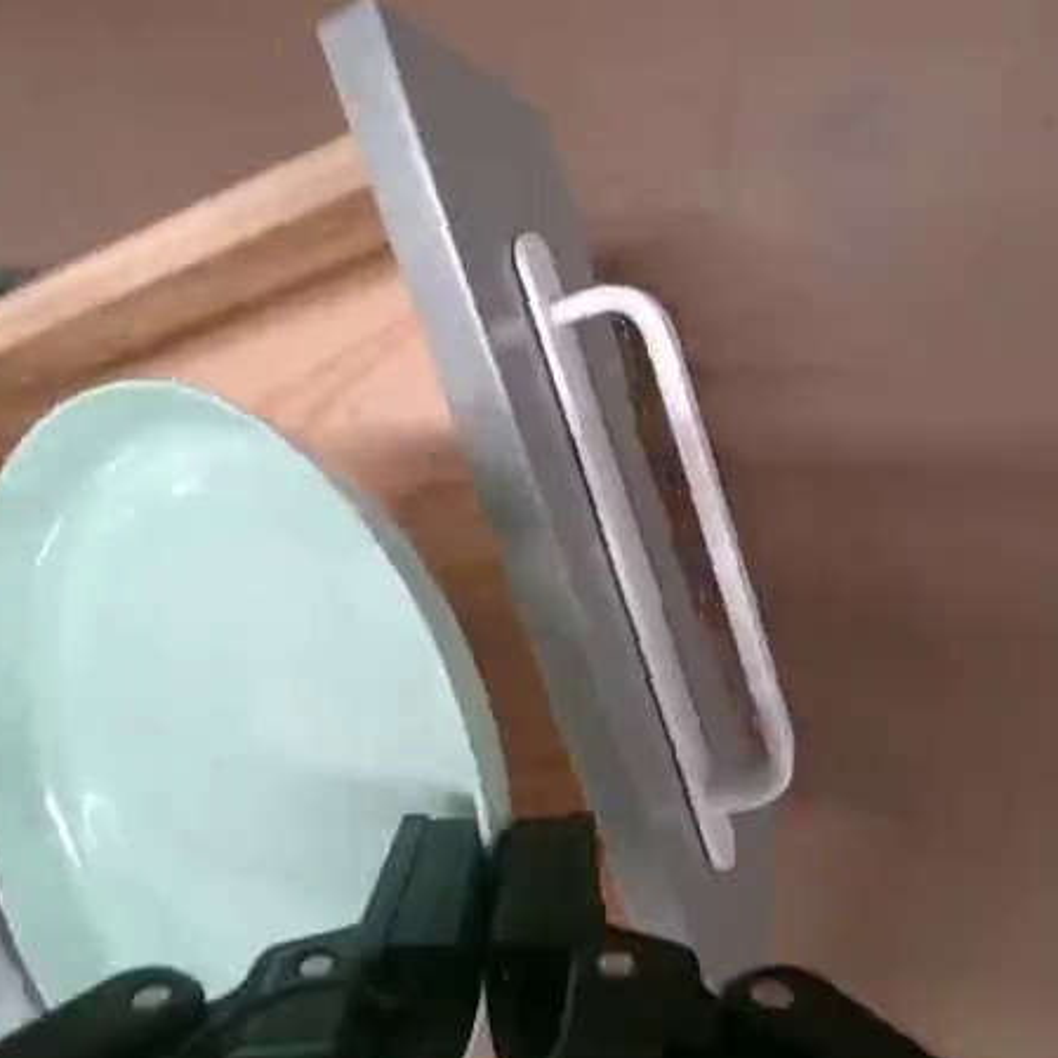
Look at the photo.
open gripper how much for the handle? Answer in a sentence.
To fit around the handle, the fingers should spread 3.6 cm.
